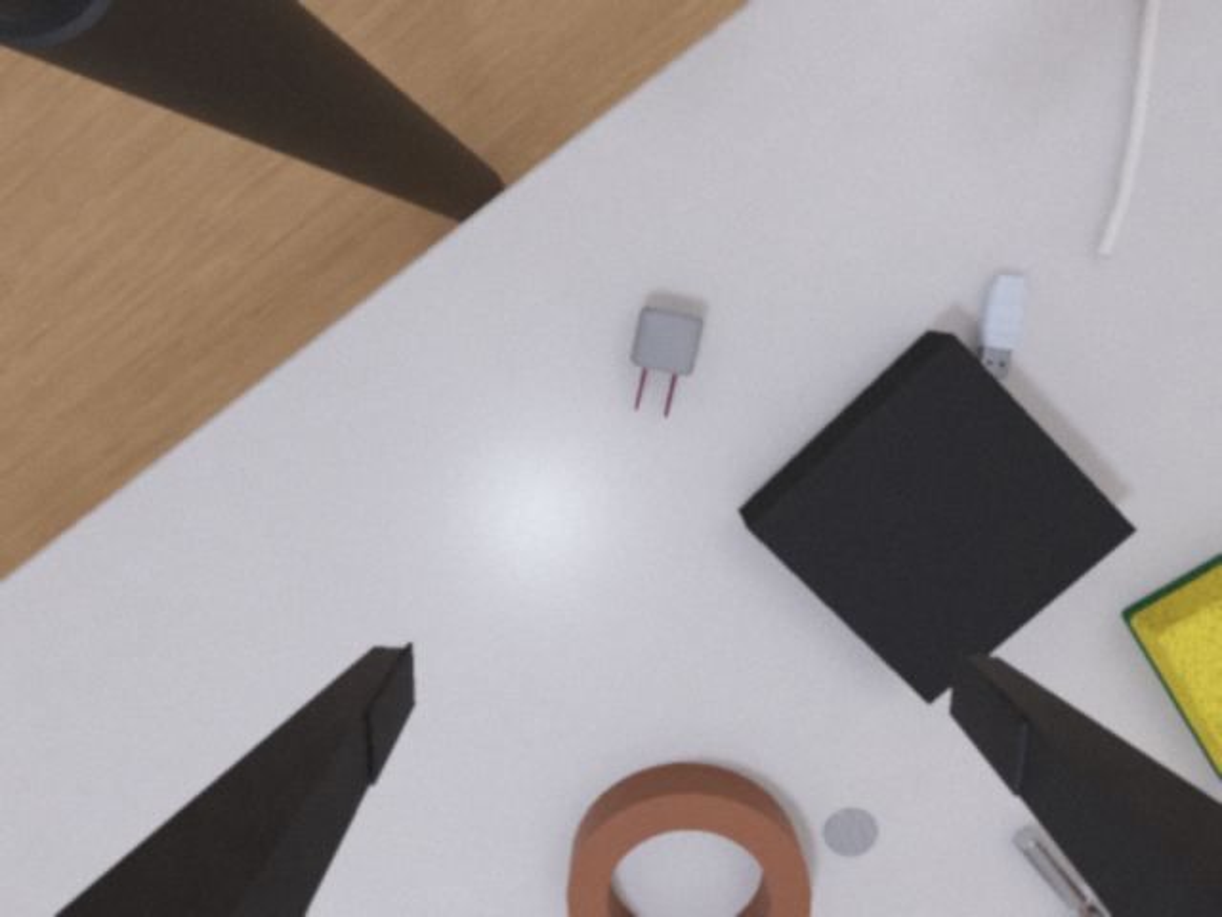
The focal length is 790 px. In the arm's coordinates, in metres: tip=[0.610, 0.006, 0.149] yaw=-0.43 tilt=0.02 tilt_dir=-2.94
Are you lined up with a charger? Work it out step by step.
Charger: pixel (665, 344)
Going straight down, the gripper lands at: (648, 419)
Offset right in the image ≈ 0.006 m
Offset up in the image ≈ 0.033 m
Image right, in the arm's axes = (cos(yaw), sin(yaw)) = (cos(-0.43), sin(-0.43)) = (0.909, -0.417)
Image up, in the arm's axes = (-sin(yaw), cos(yaw)) = (0.417, 0.909)
Move = offset right × image right + offset up × image up = 0.006 × (0.909, -0.417) + 0.033 × (0.417, 0.909) = (0.019, 0.027) m
Goal = tip + move = (0.610, 0.006) + (0.019, 0.027) = (0.629, 0.033) m
Distance to move = √(0.019² + 0.027²) = 0.033 m
Lined up (within 0.02 m)? 0.033 ≥ 0.02, so no
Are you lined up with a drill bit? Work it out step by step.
Drill bit: pixel (1054, 874)
Going straight down, the gripper lands at: (648, 419)
Offset right in the image ≈ 0.196 m
Offset up in the image ≈ -0.211 m
Image right, in the arm's axes = (cos(yaw), sin(yaw)) = (cos(-0.43), sin(-0.43)) = (0.909, -0.417)
Image up, in the arm's axes = (-sin(yaw), cos(yaw)) = (0.417, 0.909)
Move = offset right × image right + offset up × image up = 0.196 × (0.909, -0.417) + (-0.211) × (0.417, 0.909) = (0.090, -0.274) m
Goal = tip + move = (0.610, 0.006) + (0.090, -0.274) = (0.700, -0.268) m
Distance to move = √(0.090² + (-0.274)²) = 0.288 m
Lined up (within 0.02 m)? 0.288 ≥ 0.02, so no
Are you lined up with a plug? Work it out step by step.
Plug: pixel (1001, 323)
Going straight down, the gripper lands at: (648, 419)
Offset right in the image ≈ 0.142 m
Offset up in the image ≈ 0.043 m
Image right, in the arm's axes = (cos(yaw), sin(yaw)) = (cos(-0.43), sin(-0.43)) = (0.909, -0.417)
Image up, in the arm's axes = (-sin(yaw), cos(yaw)) = (0.417, 0.909)
Move = offset right × image right + offset up × image up = 0.142 × (0.909, -0.417) + 0.043 × (0.417, 0.909) = (0.147, -0.020) m
Goal = tip + move = (0.610, 0.006) + (0.147, -0.020) = (0.757, -0.014) m
Distance to move = √(0.147² + (-0.020)²) = 0.148 m
Lined up (within 0.02 m)? 0.148 ≥ 0.02, so no
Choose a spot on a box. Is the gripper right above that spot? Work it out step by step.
Box: pixel (934, 514)
Going straight down, the gripper lands at: (648, 419)
Offset right in the image ≈ 0.115 m
Offset up in the image ≈ -0.032 m
Image right, in the arm's axes = (cos(yaw), sin(yaw)) = (cos(-0.43), sin(-0.43)) = (0.909, -0.417)
Image up, in the arm's axes = (-sin(yaw), cos(yaw)) = (0.417, 0.909)
Move = offset right × image right + offset up × image up = 0.115 × (0.909, -0.417) + (-0.032) × (0.417, 0.909) = (0.091, -0.077) m
Goal = tip + move = (0.610, 0.006) + (0.091, -0.077) = (0.701, -0.071) m
Distance to move = √(0.091² + (-0.077)²) = 0.119 m
Lined up (within 0.02 m)? 0.119 ≥ 0.02, so no
